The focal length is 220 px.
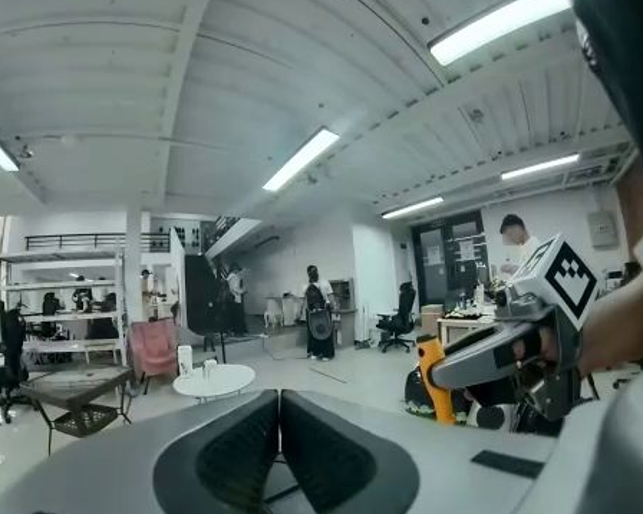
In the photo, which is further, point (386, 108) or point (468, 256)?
point (468, 256)

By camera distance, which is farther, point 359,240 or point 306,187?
point 359,240

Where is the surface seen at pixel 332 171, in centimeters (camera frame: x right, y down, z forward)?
(17.1, -119.2, 301.3)

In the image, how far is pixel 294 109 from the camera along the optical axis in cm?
199.7

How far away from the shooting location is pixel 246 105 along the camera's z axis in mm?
1804

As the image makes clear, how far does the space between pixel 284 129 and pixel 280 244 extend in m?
3.452

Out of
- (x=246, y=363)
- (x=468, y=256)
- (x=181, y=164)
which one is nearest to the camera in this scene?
(x=181, y=164)

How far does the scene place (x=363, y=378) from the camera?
259.5 cm

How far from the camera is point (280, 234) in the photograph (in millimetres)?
5470

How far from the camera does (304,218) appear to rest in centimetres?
502.6

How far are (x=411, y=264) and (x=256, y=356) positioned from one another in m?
4.396

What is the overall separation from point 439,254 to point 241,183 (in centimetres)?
482.2

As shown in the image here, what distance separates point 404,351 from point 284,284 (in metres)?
3.096

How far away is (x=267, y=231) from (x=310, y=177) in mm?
2950

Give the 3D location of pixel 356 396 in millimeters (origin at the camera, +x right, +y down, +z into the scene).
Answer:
(434, 1501, 2109)

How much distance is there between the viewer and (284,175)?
2436mm

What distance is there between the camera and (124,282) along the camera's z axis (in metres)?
2.427

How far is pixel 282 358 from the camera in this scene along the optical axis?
3.494 meters

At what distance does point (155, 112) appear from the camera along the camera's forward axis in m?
1.525

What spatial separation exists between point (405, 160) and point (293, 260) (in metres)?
3.190

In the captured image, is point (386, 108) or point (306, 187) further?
point (306, 187)

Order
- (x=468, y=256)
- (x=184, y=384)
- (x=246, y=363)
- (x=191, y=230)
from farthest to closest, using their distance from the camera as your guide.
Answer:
(x=191, y=230) → (x=468, y=256) → (x=246, y=363) → (x=184, y=384)

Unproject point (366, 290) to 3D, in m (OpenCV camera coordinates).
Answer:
(0.918, 0.667, 4.383)
